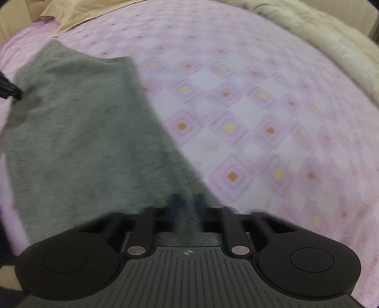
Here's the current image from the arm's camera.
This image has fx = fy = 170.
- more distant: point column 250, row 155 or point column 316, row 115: Point column 316, row 115
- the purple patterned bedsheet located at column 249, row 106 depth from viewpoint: 21.3 cm
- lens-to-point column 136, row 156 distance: 17.5 cm
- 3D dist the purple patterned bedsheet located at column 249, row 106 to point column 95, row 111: 19.7 cm
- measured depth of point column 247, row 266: 4.8 cm
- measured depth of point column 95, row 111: 19.4 cm
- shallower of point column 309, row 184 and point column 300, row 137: Point column 309, row 184
